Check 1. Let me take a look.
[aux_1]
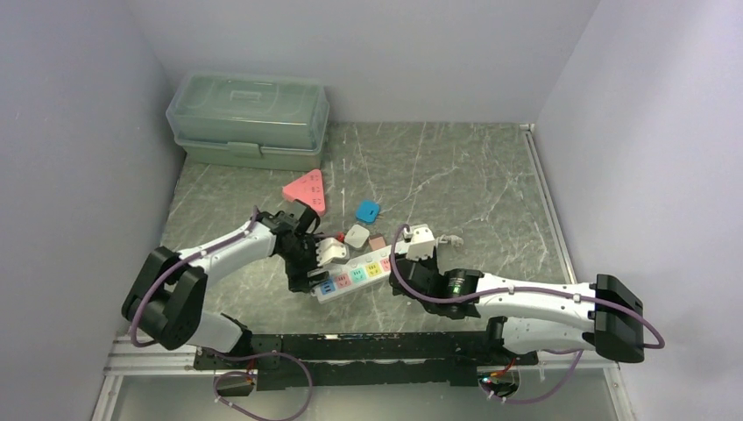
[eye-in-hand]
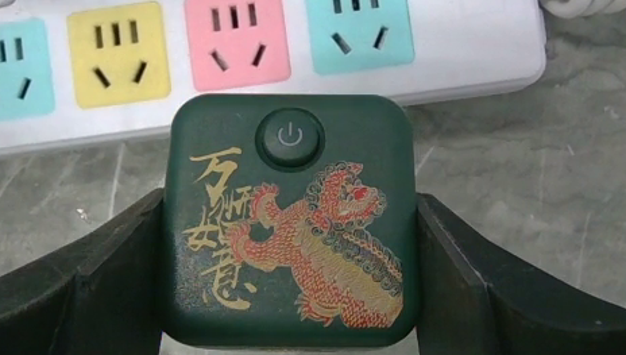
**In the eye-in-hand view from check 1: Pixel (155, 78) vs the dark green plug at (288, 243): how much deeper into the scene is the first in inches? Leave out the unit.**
2.9

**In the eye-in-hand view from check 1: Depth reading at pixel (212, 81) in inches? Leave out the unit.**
7.8

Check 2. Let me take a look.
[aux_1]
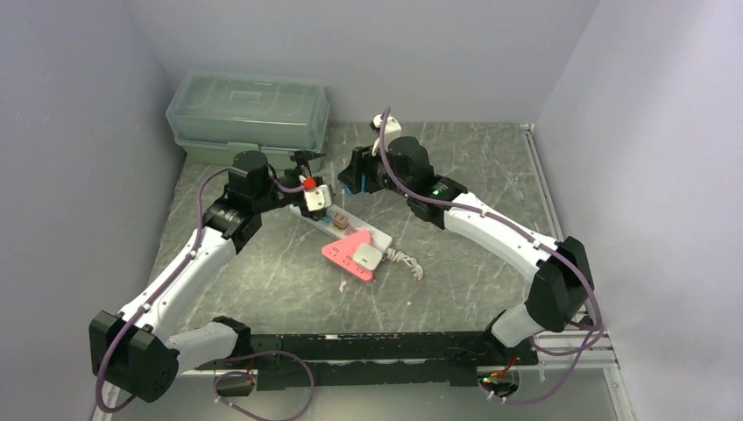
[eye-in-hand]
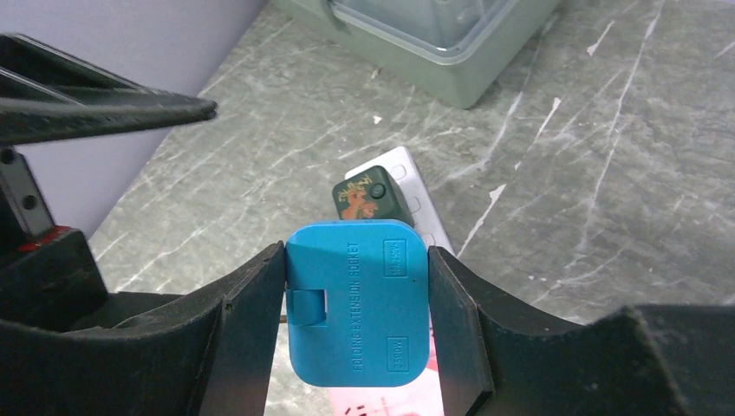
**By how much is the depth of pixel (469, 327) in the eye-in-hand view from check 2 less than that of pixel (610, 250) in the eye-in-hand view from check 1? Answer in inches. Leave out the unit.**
5.7

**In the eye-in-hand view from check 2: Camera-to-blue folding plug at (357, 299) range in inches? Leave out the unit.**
5.6

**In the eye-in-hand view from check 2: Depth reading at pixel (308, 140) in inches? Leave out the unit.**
19.9

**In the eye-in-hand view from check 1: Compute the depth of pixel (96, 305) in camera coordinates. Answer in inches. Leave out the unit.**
3.8

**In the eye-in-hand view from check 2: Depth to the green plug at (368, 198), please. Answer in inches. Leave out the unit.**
13.5

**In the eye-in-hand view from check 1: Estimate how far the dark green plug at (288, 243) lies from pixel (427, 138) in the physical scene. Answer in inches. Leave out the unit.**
4.5

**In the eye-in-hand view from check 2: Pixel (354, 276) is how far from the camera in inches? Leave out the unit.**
5.5

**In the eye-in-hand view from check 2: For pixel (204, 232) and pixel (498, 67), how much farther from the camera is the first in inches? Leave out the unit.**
4.2

